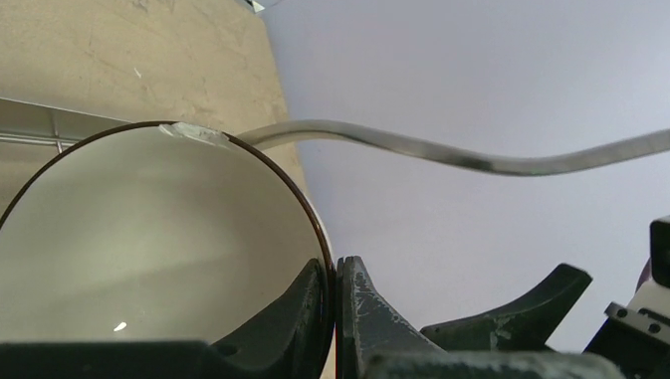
Measure how much further back the surface at x=414, y=226 is relative to the surface at x=197, y=262.
Answer:
430 mm.
What depth does the camera see the surface at x=572, y=111 at?
Answer:
526 mm.
Given the bowl at x=150, y=238 and the surface at x=437, y=209, return the one closer to the camera.
Answer:
The bowl at x=150, y=238.
Which is closer to where the photo was taken from, the surface at x=104, y=217 or the surface at x=617, y=24?
Answer:
The surface at x=104, y=217.
